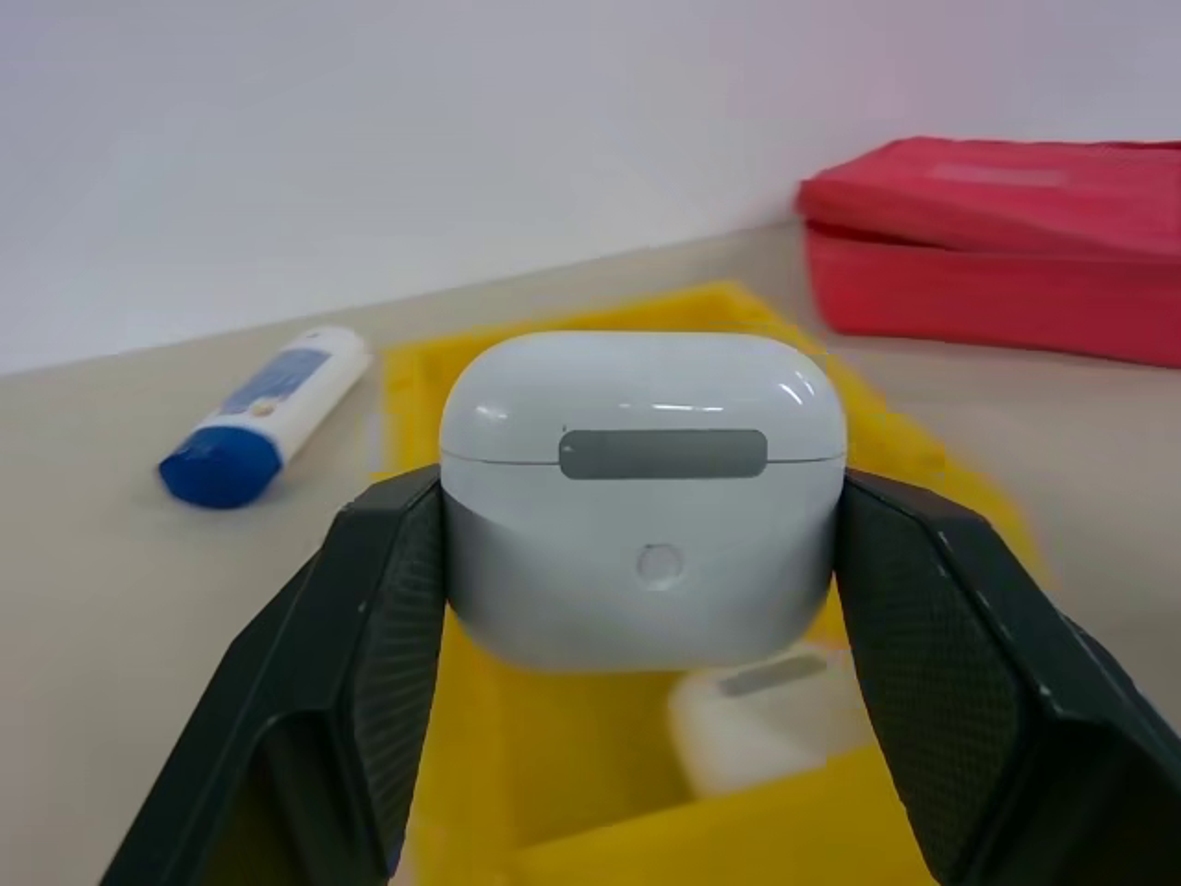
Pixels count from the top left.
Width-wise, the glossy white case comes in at 4.9 cm.
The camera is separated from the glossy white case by 8.6 cm.
